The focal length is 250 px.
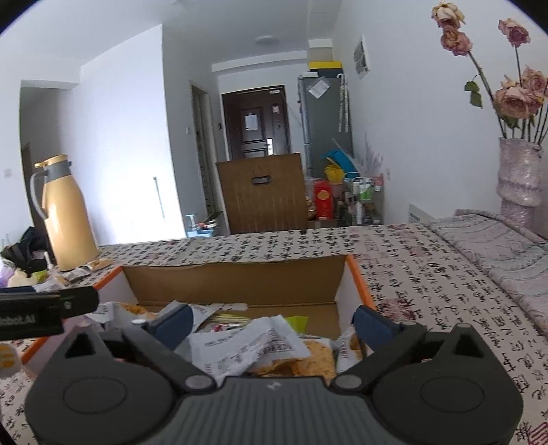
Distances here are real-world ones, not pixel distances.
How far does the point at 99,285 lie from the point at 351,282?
1.041ft

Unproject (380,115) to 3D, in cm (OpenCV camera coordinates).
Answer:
(78.6, -98.1, 160.2)

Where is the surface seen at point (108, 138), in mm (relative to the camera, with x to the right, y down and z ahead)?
(-1995, -1302, 2371)

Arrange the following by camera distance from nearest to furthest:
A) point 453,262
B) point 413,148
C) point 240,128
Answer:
point 453,262
point 413,148
point 240,128

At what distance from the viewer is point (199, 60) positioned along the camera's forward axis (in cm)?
305.2

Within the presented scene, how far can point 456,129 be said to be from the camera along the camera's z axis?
74.4 cm

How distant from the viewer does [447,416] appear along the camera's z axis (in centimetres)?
3.7

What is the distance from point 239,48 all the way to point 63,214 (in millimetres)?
3983

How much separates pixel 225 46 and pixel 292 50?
115.6 cm

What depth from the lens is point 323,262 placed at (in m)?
0.297

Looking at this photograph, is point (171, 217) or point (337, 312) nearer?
point (337, 312)

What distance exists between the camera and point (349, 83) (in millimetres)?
2286

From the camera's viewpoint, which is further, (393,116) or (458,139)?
(393,116)

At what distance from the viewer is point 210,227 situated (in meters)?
2.878

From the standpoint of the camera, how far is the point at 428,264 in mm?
378

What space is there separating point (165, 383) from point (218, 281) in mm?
276

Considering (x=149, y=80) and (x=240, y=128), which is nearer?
(x=149, y=80)

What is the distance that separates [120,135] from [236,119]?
2.432 meters

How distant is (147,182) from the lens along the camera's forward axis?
8.424 ft

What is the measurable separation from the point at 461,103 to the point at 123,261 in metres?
1.226

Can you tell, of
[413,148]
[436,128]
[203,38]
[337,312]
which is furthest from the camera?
[203,38]

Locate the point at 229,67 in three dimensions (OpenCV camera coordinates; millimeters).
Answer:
(-796, -3152, 3608)

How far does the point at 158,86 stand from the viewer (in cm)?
214.4
